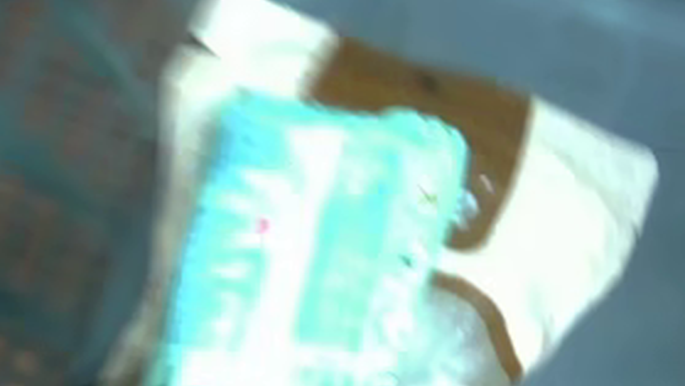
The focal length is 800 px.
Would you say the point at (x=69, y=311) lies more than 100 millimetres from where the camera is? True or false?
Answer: True
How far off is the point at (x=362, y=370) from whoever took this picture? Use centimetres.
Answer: 21.4
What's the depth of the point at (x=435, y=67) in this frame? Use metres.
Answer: 0.277
